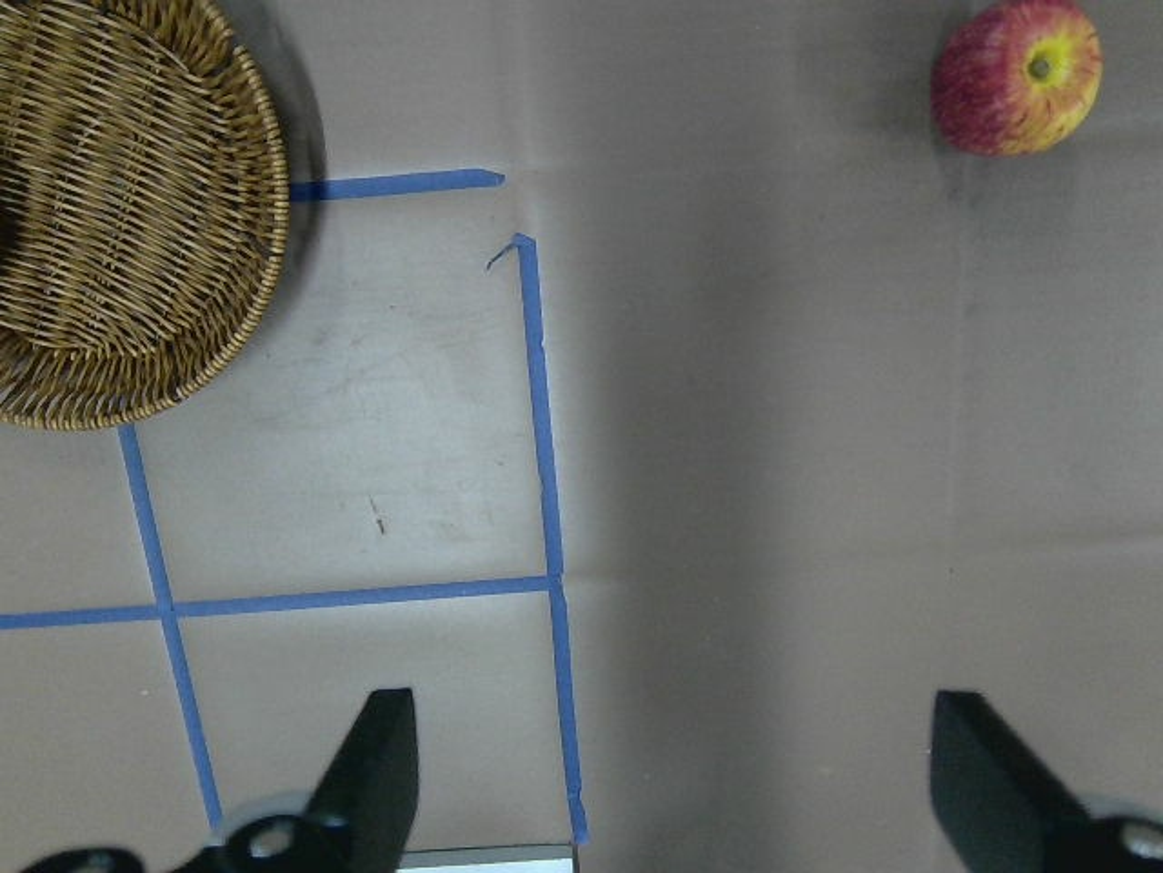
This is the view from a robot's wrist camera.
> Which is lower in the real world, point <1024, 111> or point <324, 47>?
point <324, 47>
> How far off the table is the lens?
46.8 centimeters
